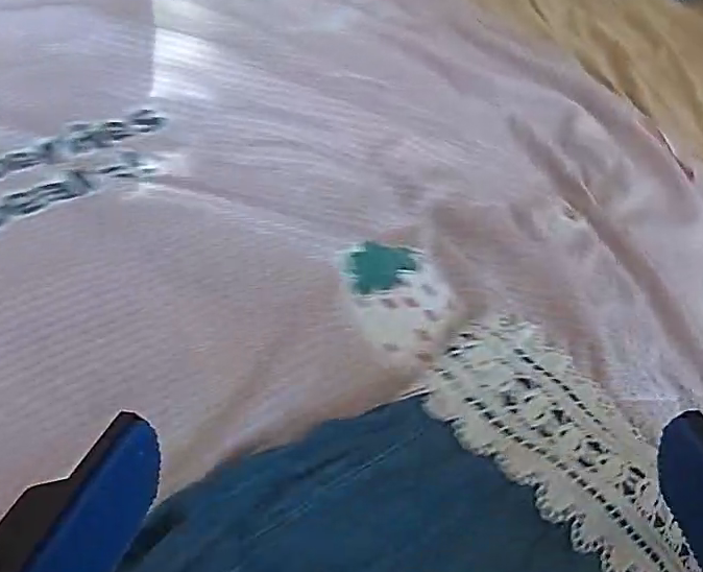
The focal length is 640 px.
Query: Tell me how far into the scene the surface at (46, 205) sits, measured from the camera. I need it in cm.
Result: 26.1 centimetres
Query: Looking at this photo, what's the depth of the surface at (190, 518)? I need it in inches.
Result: 7.2 inches
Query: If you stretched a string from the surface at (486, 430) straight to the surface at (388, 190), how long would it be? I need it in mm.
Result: 142 millimetres
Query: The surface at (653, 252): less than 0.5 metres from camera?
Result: yes
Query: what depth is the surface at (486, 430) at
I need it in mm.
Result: 228 millimetres
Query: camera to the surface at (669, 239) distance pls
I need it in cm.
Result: 34.7 centimetres
